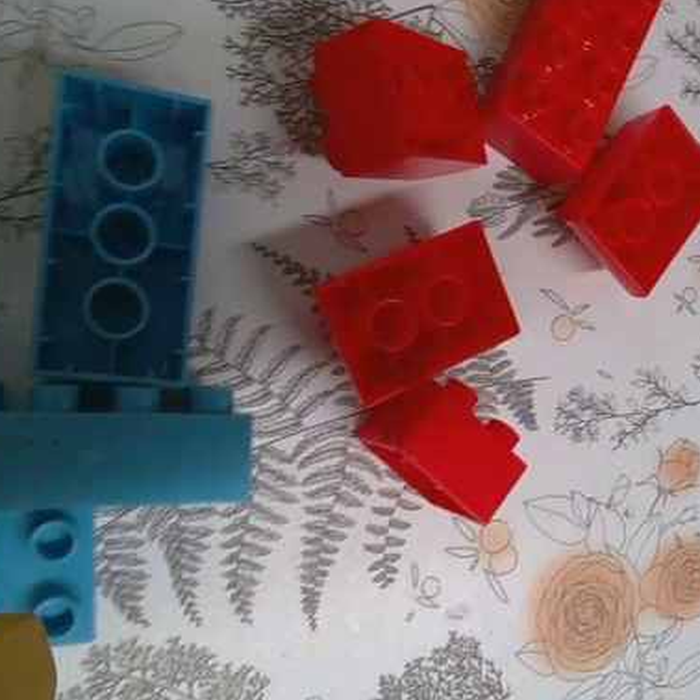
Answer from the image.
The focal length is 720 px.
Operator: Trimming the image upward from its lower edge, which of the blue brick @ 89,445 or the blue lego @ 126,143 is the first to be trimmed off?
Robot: the blue brick
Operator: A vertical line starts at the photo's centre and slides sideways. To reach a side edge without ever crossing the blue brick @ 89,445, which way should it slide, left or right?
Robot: right
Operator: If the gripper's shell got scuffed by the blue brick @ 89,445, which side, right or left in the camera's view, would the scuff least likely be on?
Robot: right
